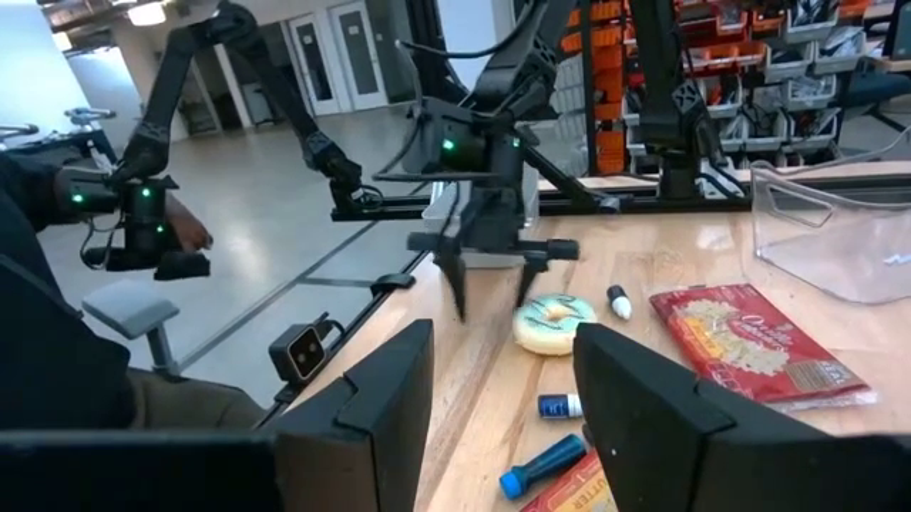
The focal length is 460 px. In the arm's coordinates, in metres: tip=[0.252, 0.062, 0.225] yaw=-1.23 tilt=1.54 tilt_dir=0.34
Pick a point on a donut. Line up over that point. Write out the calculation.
Donut: at (548, 317)
Spot straight below the gripper: below the picture
Error right in the picture: about 0.051 m
Error up in the picture: about 0.310 m
Picture right, in the arm's axes = (cos(yaw), sin(yaw)) = (cos(-1.23), sin(-1.23)) = (0.334, -0.942)
Picture up, in the arm's axes = (-sin(yaw), cos(yaw)) = (0.942, 0.334)
Move = error right * picture right + error up * picture up = 0.051 * (0.334, -0.942) + 0.310 * (0.942, 0.334) = (0.309, 0.055) m
Goal = tip + move = (0.252, 0.062) + (0.309, 0.055) = (0.561, 0.117) m
Length of the move = sqrt(0.309^2 + 0.055^2) = 0.314 m
Lined up before moving (within 0.02 m)? 0.314 >= 0.02, so no
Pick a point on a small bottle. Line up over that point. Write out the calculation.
Small bottle: at (558, 406)
Spot straight below the gripper: below the picture
Error right in the picture: about 0.038 m
Error up in the picture: about 0.207 m
Picture right, in the arm's axes = (cos(yaw), sin(yaw)) = (cos(-1.23), sin(-1.23)) = (0.334, -0.942)
Picture up, in the arm's axes = (-sin(yaw), cos(yaw)) = (0.942, 0.334)
Move = error right * picture right + error up * picture up = 0.038 * (0.334, -0.942) + 0.207 * (0.942, 0.334) = (0.208, 0.033) m
Goal = tip + move = (0.252, 0.062) + (0.208, 0.033) = (0.460, 0.095) m
Length of the move = sqrt(0.208^2 + 0.033^2) = 0.211 m
Lined up before moving (within 0.02 m)? 0.211 >= 0.02, so no
